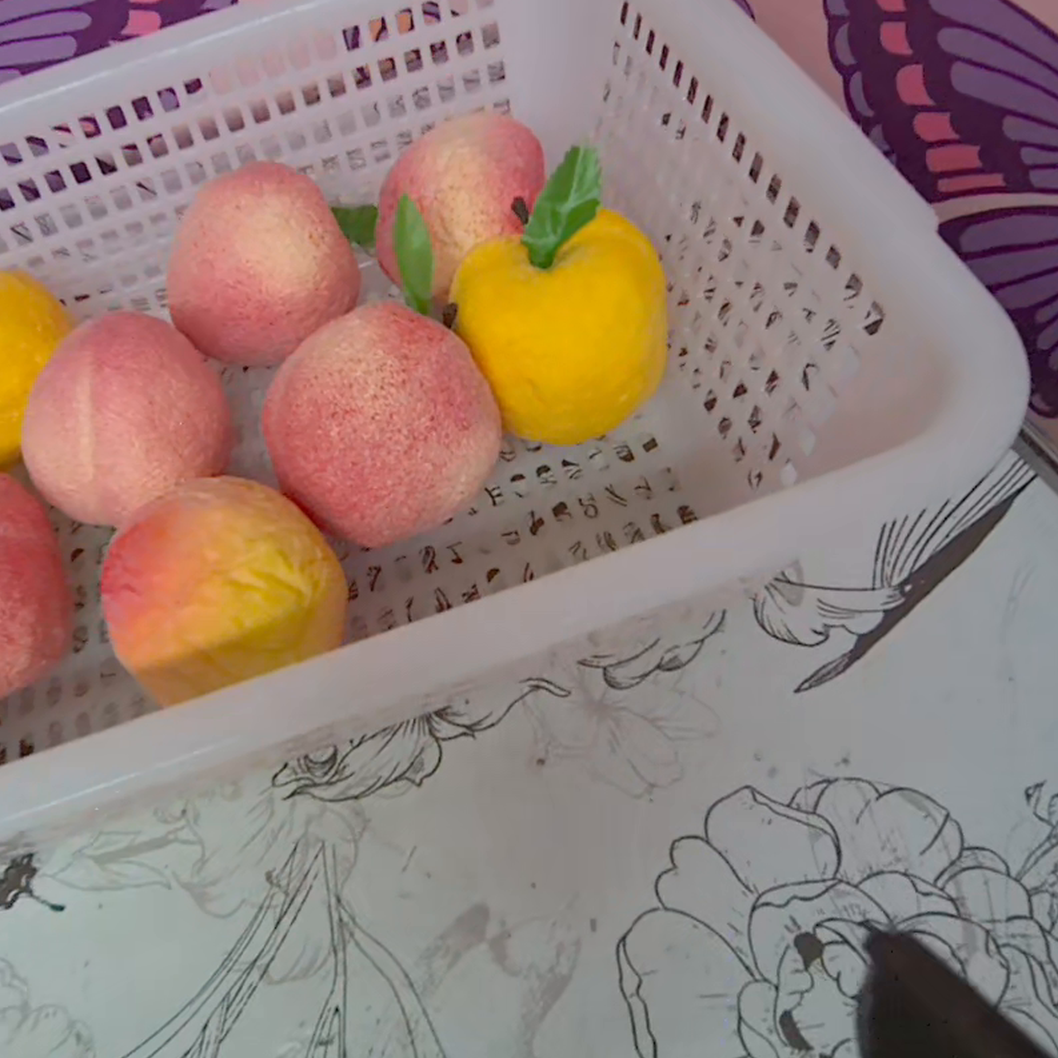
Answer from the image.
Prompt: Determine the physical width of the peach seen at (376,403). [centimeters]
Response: About 6.7 cm across.

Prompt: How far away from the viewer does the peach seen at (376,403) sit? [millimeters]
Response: About 256 mm from the camera.

